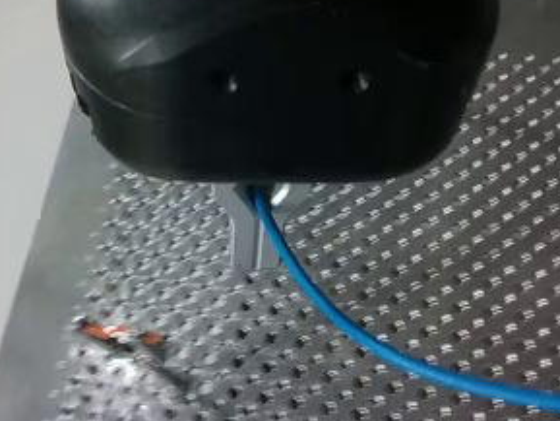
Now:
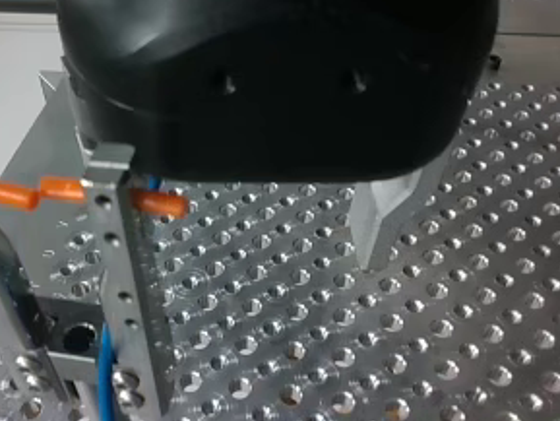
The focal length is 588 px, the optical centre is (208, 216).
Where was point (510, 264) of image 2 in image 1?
[391, 218]
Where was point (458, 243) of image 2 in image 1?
[362, 201]
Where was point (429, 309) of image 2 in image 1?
[333, 250]
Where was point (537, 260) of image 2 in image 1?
[409, 215]
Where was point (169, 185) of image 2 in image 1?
hidden
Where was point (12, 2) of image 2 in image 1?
out of view
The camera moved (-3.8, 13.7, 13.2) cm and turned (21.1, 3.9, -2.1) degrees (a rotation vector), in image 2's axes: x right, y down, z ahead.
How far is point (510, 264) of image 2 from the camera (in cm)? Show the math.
In image 1: (391, 218)
Lens distortion: small
Without the rotation = (391, 218) rotated by (-21.1, -3.9, 2.1) degrees = (355, 450)
Shift in y = 450 − 264 = 186 px
Pixels from centre = 450 − 216 = 234 px
Depth = (focal length × move down − pixels from centre × move ahead) / shift = (588 × 13.7 − 234 × 13.2) / 186 = (8055.6 − 3088.8) / 186 = 4966.8 / 186 = 26.7 cm
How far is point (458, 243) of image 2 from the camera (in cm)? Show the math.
In image 1: (362, 201)
Lens distortion: small
Without the rotation = (362, 201) rotated by (-21.1, -3.9, 2.1) degrees = (324, 430)
Shift in y = 430 − 243 = 187 px
Pixels from centre = 430 − 216 = 214 px
Depth = (focal length × move down − pixels from centre × move ahead) / shift = (588 × 13.7 − 214 × 13.2) / 187 = (8055.6 − 2824.8) / 187 = 5230.8 / 187 = 28.0 cm
